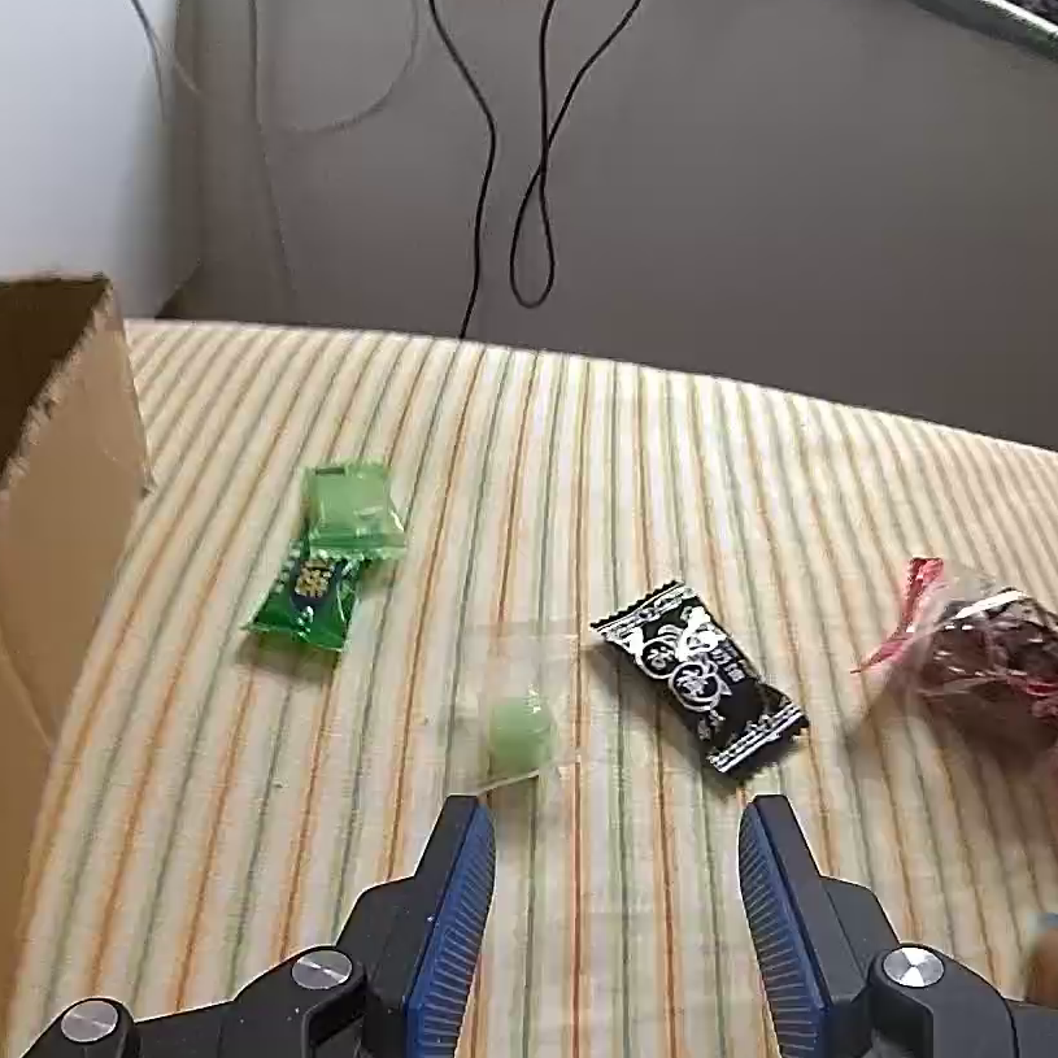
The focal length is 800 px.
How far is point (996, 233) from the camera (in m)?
0.517
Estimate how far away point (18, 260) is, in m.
0.301
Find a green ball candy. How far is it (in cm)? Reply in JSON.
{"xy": [523, 738], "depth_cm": 16.9}
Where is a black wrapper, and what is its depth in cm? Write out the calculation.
Position in the image: (699, 679)
Edge pixels: (638, 600), (773, 759)
Apparent size = √((773 - 638)² + (759 - 600)²) = 209 px
True size ≈ 5.0 cm
Depth = focal length × true size / apparent size = 800 × 5.0 / 209 = 19.1 cm
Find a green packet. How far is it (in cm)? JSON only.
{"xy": [329, 569], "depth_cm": 18.3}
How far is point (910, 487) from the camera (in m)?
0.262
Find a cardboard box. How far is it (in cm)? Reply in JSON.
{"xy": [49, 478], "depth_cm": 12.7}
